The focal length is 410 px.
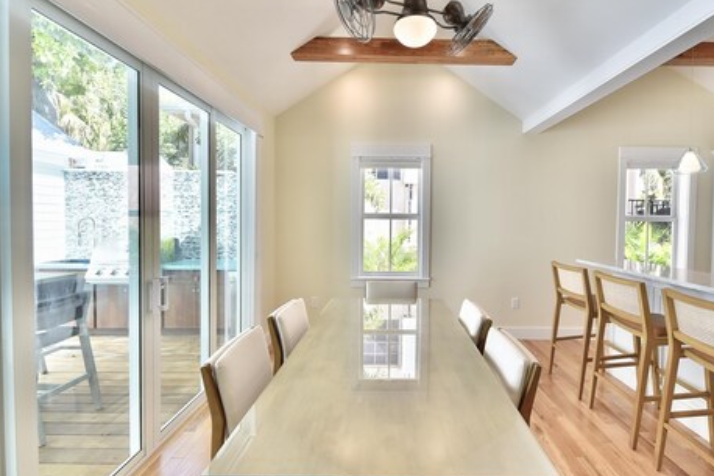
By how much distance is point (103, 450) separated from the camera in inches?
80.8

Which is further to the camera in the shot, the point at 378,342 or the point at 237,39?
the point at 237,39

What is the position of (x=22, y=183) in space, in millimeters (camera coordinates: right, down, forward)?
(-1133, -193, 1485)

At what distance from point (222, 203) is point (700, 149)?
494 centimetres

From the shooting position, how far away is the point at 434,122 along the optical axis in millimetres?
4330

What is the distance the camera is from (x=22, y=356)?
151 cm

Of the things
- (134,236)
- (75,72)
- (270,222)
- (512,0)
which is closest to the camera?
(75,72)

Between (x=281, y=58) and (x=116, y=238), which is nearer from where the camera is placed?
(x=116, y=238)

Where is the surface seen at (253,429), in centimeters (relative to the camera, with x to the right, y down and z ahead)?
(-26, 49, 110)

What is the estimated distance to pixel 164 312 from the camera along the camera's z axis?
2.51m

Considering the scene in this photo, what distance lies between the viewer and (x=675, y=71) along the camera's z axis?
4052 millimetres

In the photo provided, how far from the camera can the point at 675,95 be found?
13.4 feet

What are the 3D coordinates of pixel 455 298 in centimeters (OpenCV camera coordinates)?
(111, 66, 448)

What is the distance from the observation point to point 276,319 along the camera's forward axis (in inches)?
73.3

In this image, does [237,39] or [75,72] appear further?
[237,39]

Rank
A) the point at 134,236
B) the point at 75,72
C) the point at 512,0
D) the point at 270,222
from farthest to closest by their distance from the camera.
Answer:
the point at 270,222 → the point at 512,0 → the point at 134,236 → the point at 75,72

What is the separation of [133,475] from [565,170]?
4.40 m

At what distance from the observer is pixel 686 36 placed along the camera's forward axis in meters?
2.00

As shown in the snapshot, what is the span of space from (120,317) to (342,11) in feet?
6.03

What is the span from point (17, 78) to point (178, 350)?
1.78 metres

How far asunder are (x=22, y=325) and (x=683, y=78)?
18.8 ft

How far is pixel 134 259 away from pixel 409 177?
9.57 ft

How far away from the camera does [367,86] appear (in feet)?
14.2
